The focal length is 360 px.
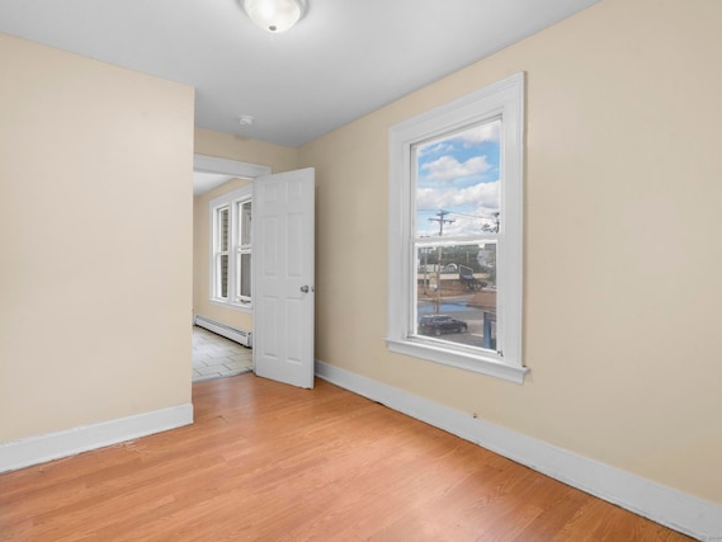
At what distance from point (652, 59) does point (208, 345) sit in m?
5.77

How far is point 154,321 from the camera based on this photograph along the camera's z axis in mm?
2709

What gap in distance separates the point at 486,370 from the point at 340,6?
2.37 metres

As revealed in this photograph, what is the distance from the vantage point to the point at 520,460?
223 centimetres

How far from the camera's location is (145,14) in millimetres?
2012

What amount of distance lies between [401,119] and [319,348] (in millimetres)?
2533

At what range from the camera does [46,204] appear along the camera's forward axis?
2312 mm

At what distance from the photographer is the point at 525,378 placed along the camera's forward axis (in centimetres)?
225

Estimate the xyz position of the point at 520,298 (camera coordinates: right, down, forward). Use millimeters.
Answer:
(1013, 178, 2261)

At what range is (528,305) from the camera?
2247 mm

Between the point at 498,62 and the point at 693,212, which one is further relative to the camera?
the point at 498,62

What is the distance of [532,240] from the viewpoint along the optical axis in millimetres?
2234

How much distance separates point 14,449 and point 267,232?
8.41 feet

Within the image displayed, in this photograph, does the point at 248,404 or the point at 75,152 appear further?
the point at 248,404

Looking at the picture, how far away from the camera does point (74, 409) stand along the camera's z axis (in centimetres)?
239

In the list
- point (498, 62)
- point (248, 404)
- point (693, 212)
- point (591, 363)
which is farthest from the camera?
point (248, 404)

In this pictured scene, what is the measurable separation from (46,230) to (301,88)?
2027mm

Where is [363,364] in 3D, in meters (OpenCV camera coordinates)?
(0.03, 0.91, 3.47)

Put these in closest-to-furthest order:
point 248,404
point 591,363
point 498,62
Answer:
point 591,363
point 498,62
point 248,404

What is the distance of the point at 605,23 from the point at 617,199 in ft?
3.11

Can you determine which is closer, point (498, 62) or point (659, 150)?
point (659, 150)

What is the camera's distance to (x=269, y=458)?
2.29 m

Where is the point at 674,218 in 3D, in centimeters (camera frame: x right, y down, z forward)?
(150, -25, 170)
